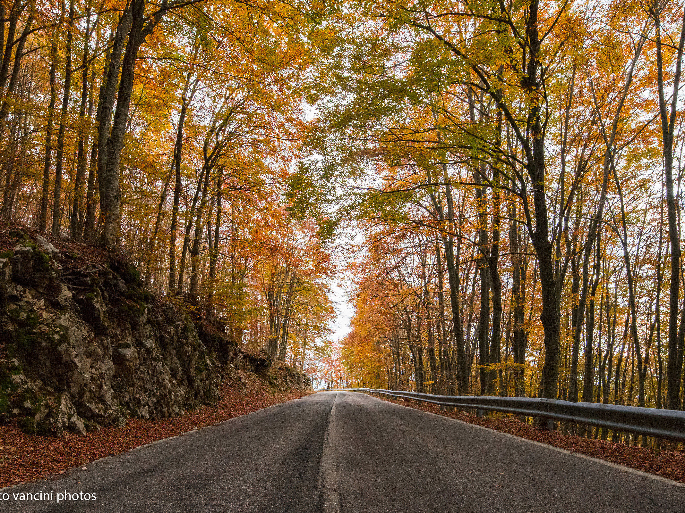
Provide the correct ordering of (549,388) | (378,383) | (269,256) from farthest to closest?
(378,383) > (269,256) > (549,388)

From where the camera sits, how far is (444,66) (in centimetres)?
665

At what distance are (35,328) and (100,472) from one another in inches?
108

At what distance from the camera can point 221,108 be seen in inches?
547

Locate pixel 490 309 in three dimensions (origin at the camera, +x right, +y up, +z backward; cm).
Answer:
(857, -309, -2003)

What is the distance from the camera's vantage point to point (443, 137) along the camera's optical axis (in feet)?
25.8

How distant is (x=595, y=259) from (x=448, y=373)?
9543 millimetres

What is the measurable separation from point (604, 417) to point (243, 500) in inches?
154

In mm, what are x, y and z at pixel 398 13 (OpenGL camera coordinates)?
(1103, 4860, -6884)

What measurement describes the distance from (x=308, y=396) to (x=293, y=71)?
22111 mm

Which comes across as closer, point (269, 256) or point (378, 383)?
point (269, 256)

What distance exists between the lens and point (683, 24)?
717cm

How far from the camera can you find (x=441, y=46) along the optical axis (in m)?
6.72

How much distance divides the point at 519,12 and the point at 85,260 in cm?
1075

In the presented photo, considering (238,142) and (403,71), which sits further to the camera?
(238,142)

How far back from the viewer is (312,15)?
7.54 m

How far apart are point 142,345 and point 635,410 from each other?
324 inches

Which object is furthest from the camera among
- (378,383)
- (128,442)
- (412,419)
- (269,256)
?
(378,383)

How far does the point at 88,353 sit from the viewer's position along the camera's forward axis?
5.65 metres

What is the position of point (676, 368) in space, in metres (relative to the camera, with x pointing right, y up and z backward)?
(6.74, -2.26, -7.04)

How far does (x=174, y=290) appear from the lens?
1109 centimetres

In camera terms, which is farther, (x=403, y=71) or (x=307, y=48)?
(x=307, y=48)

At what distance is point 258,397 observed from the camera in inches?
593
